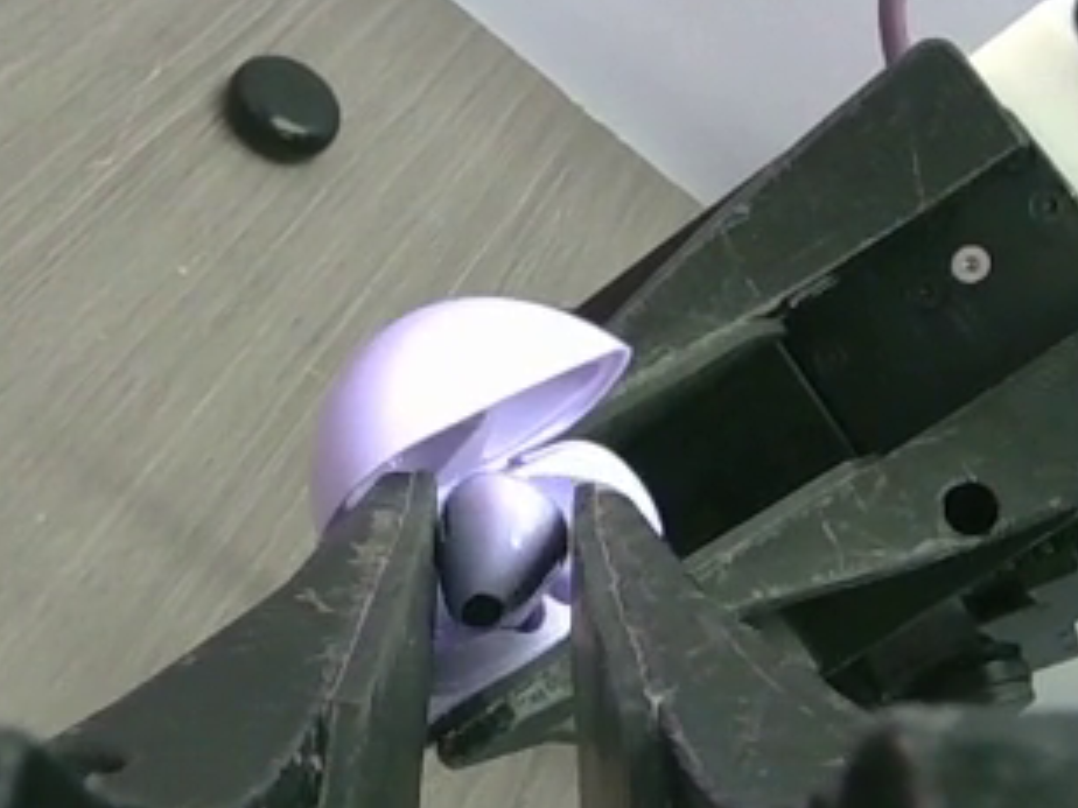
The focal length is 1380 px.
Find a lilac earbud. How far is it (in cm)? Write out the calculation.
Position in the image: (509, 554)
Opposite edges: (502, 477), (502, 624)
Size in the image = 624 - 477 = 147 px
True size ≈ 1.6 cm
Depth = focal length × true size / size in the image = 1380 × 1.6 / 147 = 15.0 cm
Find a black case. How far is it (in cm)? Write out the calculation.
Position in the image: (281, 106)
Opposite edges: (239, 68), (321, 149)
Size in the image = √((321 - 239)² + (149 - 68)²) = 115 px
True size ≈ 4.7 cm
Depth = focal length × true size / size in the image = 1380 × 4.7 / 115 = 56.4 cm
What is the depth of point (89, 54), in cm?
54.8
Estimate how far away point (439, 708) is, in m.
0.162
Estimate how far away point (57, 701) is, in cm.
40.1
